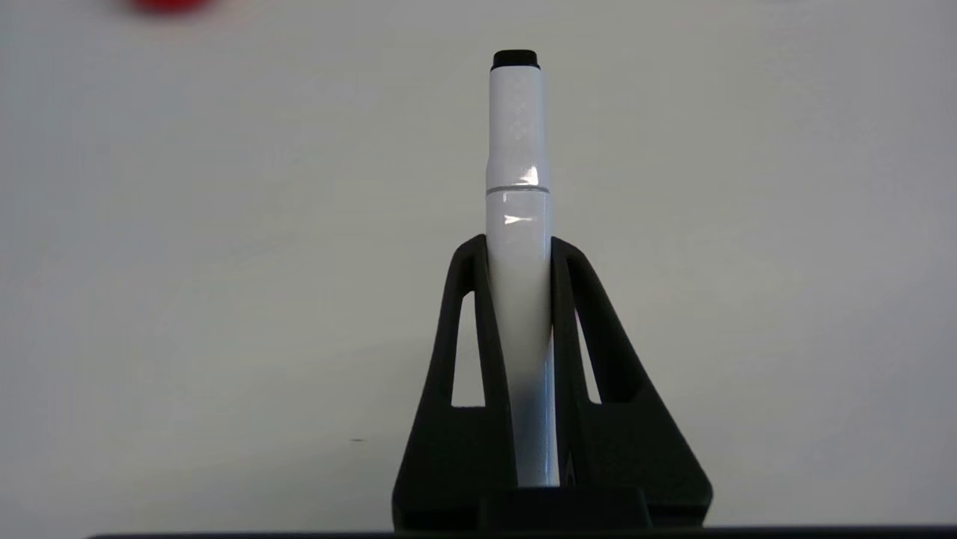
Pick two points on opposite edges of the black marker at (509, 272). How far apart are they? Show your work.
Physical size ≈ 1.4 cm
Edges: (488, 273), (550, 271)
Size in the image = √((550 - 488)² + (273 - 271)²) = 62 px
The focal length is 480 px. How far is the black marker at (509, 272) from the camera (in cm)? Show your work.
Distance from the camera = focal length · physical size / size in the image = 480 · 1.4 / 62 = 10.8 cm
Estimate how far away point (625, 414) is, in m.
0.079
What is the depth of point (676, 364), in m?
0.192
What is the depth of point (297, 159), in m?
0.205
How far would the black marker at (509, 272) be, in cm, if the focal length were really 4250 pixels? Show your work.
Distance from the camera = focal length · physical size / size in the image = 4250 · 1.4 / 62 = 96.0 cm
